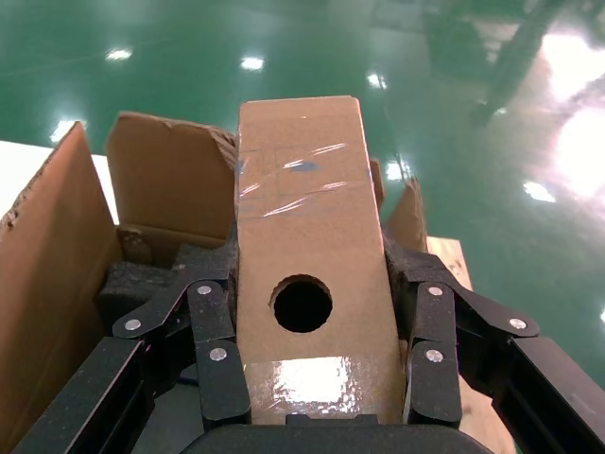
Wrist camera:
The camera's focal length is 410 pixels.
(1) Where along the depth axis is point 171,241, counting from the camera, in meters? A rough figure will do.
Solution: roughly 0.46 m
(2) need distance point 60,281 to point 45,363
(in meters) A rough figure will do.
Solution: roughly 0.07 m
(3) Next, the distance between point 75,269 and point 39,217. (in meters) A rough figure will do.
Solution: roughly 0.08 m
(4) What's the distance between point 171,241 and point 118,159, in meters? A rough figure will do.
Solution: roughly 0.11 m
(5) Given point 24,424 and point 75,269, return the one closer to the camera.
Solution: point 24,424
